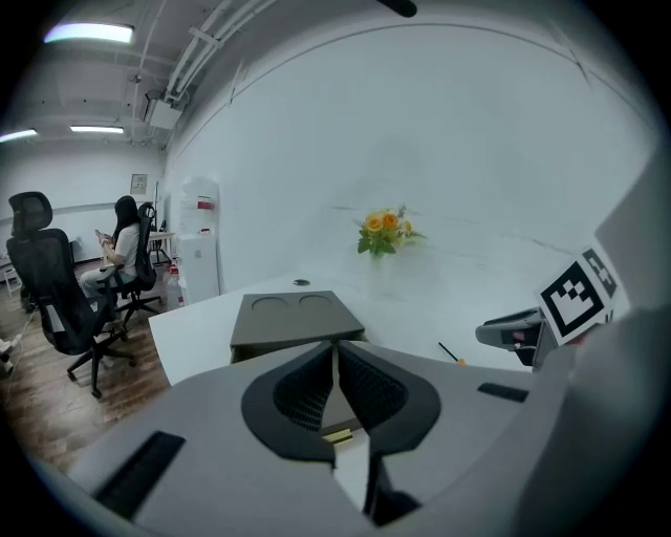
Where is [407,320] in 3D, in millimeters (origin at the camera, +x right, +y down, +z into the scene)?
(207, 154, 416)

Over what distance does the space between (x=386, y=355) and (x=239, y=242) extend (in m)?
1.140

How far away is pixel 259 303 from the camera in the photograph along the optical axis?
33.1 centimetres

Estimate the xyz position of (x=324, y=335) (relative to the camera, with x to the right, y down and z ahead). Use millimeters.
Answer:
(-18, 119, 262)

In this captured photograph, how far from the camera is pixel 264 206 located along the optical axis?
803mm

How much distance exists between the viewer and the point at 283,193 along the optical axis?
726 millimetres

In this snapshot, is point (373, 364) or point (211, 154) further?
point (211, 154)

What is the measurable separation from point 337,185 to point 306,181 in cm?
15.8

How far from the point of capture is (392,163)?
47.7cm

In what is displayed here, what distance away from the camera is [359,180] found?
1.789ft

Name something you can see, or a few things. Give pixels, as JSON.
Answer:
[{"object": "office chair", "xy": [145, 260]}]

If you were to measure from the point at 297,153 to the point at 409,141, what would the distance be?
49.9cm

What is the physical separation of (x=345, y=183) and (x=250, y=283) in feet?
2.812

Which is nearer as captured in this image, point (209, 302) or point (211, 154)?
point (209, 302)

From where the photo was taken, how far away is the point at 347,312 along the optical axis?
34.3 cm

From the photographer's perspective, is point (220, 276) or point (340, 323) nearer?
point (340, 323)

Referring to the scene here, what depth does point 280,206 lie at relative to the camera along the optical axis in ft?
2.445

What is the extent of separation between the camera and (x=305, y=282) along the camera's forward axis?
61.5cm
